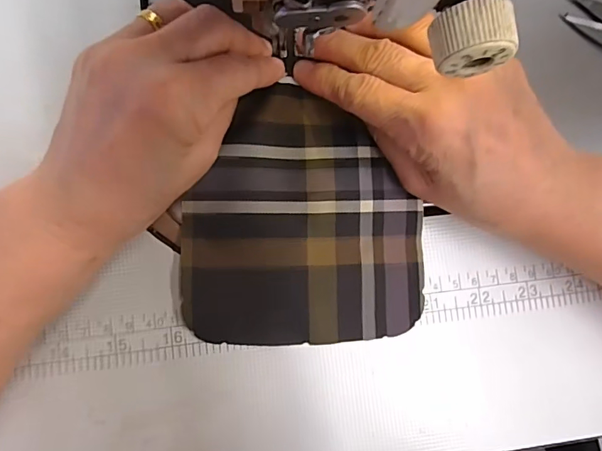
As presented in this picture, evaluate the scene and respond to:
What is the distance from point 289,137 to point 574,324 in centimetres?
17.4

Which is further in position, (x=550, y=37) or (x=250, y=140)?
(x=550, y=37)

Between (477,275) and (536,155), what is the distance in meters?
0.07

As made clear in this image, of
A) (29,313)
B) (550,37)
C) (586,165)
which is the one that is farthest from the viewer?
(550,37)

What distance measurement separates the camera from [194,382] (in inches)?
8.48

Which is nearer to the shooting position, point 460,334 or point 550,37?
point 460,334

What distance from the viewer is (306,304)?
226mm

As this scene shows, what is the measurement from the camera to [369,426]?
22.2 centimetres

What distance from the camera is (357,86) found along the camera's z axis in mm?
204

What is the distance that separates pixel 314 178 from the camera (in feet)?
0.75

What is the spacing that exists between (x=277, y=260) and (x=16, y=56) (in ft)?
0.53

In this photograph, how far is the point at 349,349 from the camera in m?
0.23

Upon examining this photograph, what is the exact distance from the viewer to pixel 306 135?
23.2cm

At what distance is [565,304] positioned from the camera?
0.784 ft

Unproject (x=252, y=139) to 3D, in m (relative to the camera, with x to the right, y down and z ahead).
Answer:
(-0.024, -0.042, 0.226)

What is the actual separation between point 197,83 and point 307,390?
14.7 centimetres

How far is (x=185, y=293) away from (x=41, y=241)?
0.216 feet

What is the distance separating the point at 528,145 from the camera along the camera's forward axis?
0.640 ft

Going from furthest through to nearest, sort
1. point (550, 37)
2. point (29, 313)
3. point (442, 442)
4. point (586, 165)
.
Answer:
point (550, 37), point (442, 442), point (586, 165), point (29, 313)

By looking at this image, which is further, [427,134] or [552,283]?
[552,283]

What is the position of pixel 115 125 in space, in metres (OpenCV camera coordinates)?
(-0.067, -0.036, 0.170)

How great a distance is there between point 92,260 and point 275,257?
8.2cm

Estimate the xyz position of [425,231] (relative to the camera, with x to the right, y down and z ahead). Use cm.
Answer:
(6.3, 0.3, 23.6)
